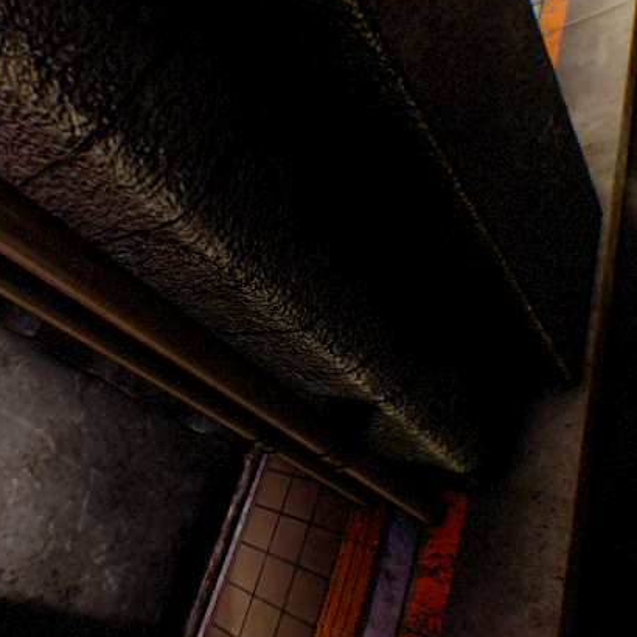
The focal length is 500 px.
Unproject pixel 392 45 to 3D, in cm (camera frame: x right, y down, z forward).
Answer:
(25, -98, 186)

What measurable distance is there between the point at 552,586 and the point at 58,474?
330 centimetres

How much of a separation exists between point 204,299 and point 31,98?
111 centimetres

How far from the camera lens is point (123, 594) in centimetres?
376

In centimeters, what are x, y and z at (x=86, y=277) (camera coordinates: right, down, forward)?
(-81, -14, 165)

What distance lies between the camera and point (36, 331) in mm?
3321

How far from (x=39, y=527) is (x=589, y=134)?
18.2ft

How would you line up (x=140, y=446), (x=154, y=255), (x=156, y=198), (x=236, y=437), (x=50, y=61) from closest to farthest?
1. (x=50, y=61)
2. (x=156, y=198)
3. (x=154, y=255)
4. (x=140, y=446)
5. (x=236, y=437)

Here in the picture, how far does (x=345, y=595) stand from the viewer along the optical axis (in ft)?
12.0

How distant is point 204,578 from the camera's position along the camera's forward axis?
4247 mm

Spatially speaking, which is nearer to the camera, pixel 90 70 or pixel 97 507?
pixel 90 70

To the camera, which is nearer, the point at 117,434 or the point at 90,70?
the point at 90,70

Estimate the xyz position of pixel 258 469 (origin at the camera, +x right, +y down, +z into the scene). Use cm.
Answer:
(-61, 148, 477)

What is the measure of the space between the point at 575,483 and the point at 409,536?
1.14m

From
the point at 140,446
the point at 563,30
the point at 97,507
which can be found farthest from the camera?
the point at 563,30

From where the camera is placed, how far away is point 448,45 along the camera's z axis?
222 cm

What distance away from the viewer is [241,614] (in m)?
4.04

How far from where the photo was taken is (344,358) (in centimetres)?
248

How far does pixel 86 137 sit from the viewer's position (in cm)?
150

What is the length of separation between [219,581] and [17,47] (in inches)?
171

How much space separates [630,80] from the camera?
5098mm

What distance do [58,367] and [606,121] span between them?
5027 mm

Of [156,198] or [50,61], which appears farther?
[156,198]
